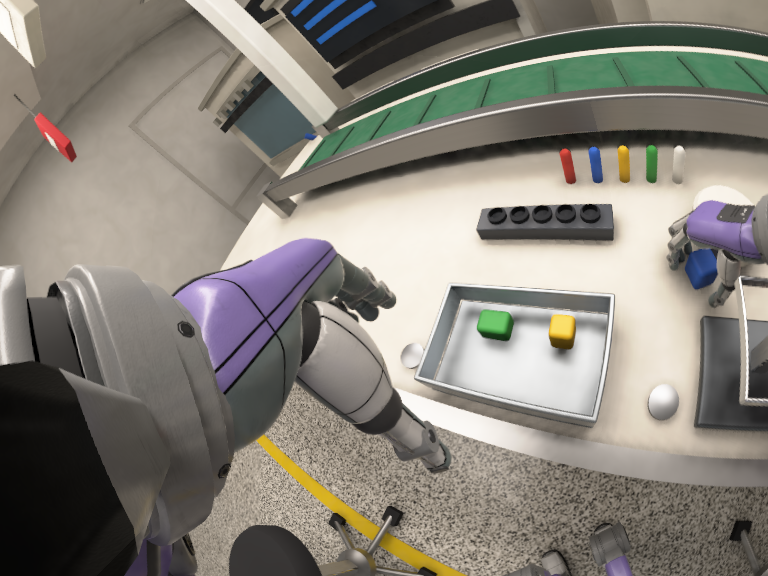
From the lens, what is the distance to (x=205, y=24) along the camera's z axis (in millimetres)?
2498

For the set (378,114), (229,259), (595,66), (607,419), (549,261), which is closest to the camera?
(607,419)

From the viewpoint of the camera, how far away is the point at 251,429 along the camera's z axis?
0.06 metres

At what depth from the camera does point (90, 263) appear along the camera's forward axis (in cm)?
211.2

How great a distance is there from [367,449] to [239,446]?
142.2 cm

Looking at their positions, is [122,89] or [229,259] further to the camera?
[122,89]

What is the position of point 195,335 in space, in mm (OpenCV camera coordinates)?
(-40, 10, 53)

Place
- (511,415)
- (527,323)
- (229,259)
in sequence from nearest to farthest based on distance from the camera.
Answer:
1. (511,415)
2. (527,323)
3. (229,259)

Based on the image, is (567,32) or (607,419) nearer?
(607,419)

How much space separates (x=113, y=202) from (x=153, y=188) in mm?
528

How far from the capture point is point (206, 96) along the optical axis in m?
2.02

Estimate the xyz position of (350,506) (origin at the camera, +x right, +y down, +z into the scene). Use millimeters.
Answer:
(-159, 1037, 1142)

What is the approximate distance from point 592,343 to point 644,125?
346mm

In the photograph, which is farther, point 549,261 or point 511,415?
point 549,261

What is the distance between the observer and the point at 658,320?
24.8 cm

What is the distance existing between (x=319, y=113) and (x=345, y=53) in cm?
81.7

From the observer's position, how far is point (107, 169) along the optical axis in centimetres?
211.9

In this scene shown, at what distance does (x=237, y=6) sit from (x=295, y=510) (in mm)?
2323

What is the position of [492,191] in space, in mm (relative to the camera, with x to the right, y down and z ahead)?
(206, -183, 520)

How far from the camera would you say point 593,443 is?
0.749 ft

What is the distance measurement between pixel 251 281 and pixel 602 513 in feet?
3.95

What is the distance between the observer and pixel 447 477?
1.01 metres

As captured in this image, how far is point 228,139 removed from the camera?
10.579 ft
